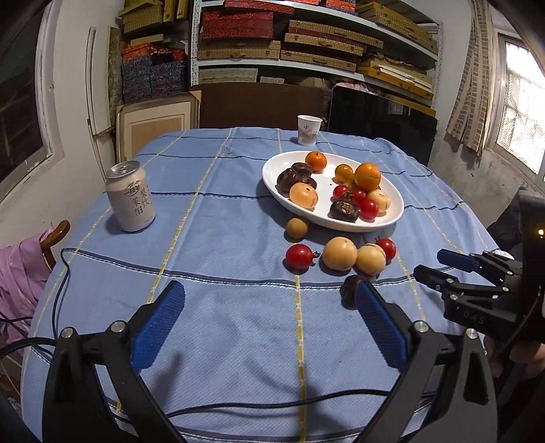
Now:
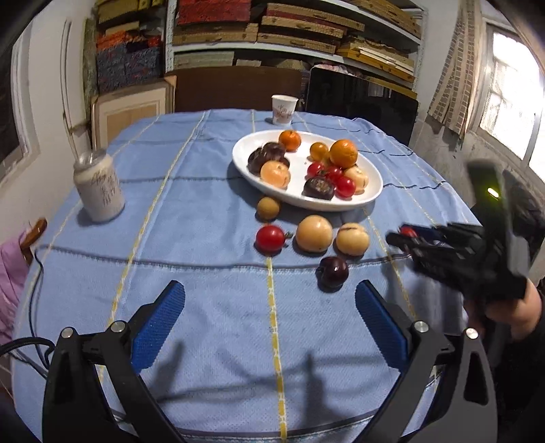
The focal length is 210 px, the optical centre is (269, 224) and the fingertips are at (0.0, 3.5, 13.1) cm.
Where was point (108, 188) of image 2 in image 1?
[141, 200]
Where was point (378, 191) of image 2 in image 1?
[399, 213]
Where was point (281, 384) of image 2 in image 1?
[303, 392]
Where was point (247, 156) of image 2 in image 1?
[276, 176]
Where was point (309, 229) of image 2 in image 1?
[335, 250]
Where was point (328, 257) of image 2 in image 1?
[352, 276]
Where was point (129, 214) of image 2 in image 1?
[159, 226]
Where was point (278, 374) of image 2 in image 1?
[302, 383]
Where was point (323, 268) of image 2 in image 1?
[346, 286]
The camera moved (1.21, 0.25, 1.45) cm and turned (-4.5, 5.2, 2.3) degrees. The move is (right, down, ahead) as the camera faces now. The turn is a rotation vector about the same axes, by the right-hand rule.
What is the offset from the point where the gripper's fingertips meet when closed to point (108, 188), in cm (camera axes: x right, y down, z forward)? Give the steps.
Same point in image 1: (141, 200)
Lens distortion: too large to triangulate
Depth by eye ≈ 20.9 cm
Right of the camera ≈ -20.7 cm
Down from the camera ≈ -4.6 cm
From the fingertips = (right, down, depth) - fingertips = (-20.7, -4.6, 20.9) - (0.0, 3.5, 13.1) = (-20.7, -8.1, 7.8) cm
Is that point where the fingertips would close? no
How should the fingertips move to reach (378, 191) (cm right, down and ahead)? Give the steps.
Same point in image 1: (399, 213)
Lens distortion: too large to triangulate
Depth by eye ≈ 28.1 cm
Right of the camera ≈ 16.3 cm
Down from the camera ≈ -5.0 cm
From the fingertips = (right, down, depth) - fingertips = (16.3, -5.0, 28.1) - (0.0, 3.5, 13.1) = (16.3, -8.5, 15.0) cm
Is that point where the fingertips would close? no
